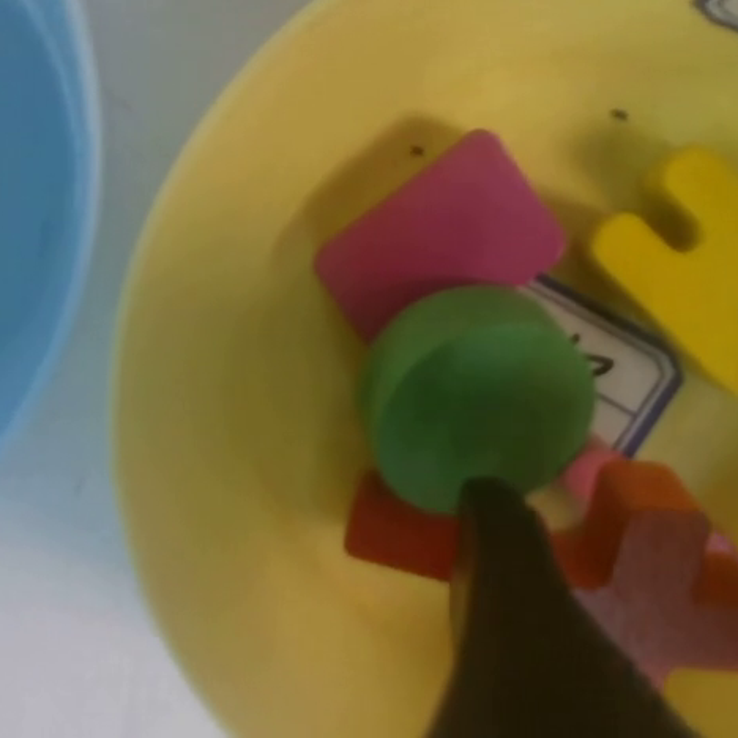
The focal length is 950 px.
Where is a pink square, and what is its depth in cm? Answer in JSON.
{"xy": [450, 224], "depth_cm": 14.2}
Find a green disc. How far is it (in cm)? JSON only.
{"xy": [480, 393], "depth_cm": 13.5}
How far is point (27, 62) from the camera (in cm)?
15.7
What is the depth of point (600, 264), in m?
0.142
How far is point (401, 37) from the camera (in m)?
0.125
